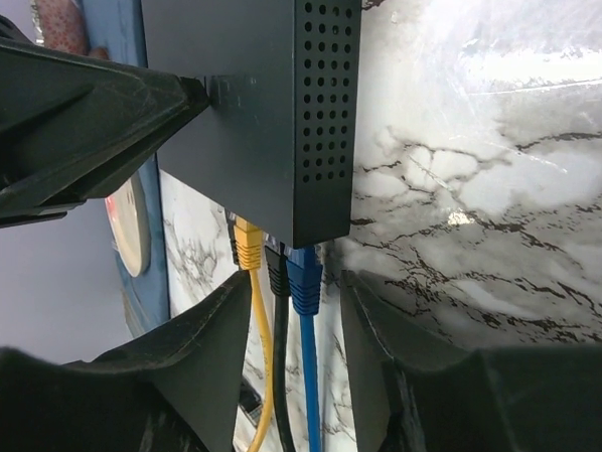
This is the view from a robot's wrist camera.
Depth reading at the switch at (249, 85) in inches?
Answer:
5 in.
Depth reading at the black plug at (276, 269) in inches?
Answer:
7 in.
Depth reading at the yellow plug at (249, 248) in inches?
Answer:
7 in.
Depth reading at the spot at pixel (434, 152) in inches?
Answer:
4 in.
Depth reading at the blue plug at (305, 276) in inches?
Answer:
6 in.
